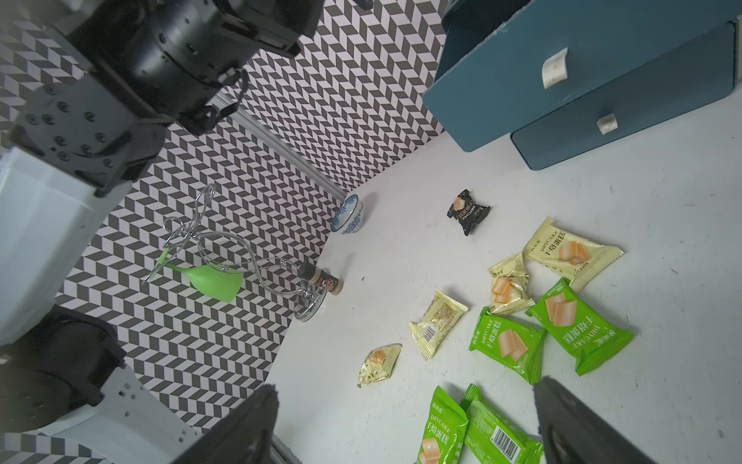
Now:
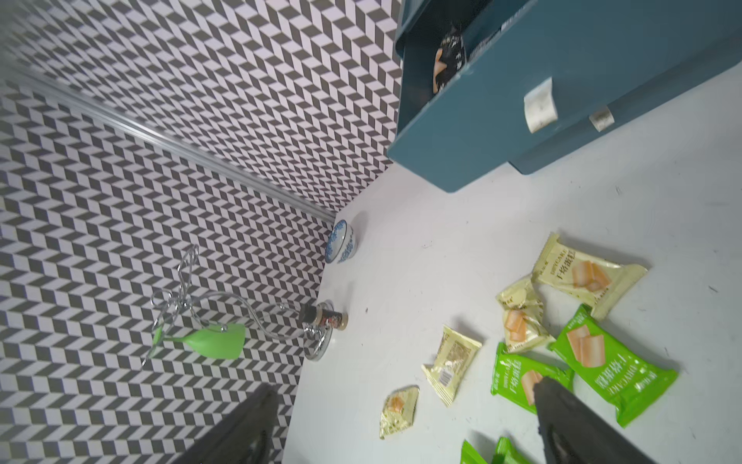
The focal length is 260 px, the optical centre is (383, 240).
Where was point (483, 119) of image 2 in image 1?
[509, 79]
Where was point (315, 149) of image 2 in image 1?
[341, 124]
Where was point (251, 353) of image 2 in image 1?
[242, 303]
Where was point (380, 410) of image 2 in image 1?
[362, 359]
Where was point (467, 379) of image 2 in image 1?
[449, 338]
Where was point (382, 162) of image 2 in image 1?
[401, 150]
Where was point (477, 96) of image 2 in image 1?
[508, 56]
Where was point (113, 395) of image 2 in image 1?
[105, 307]
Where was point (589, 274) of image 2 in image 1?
[573, 252]
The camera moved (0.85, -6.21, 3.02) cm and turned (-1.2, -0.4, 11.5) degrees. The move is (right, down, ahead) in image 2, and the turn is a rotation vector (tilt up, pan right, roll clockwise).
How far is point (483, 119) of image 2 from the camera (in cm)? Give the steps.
Match in image 1: (509, 79)
Lens distortion: small, but non-square pixels can throw off triangulation
Depth by eye ≈ 15.7 cm
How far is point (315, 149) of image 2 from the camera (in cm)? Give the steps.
Match in image 1: (341, 124)
Lens distortion: small, but non-square pixels can throw off triangulation
Depth by eye ≈ 69.7 cm
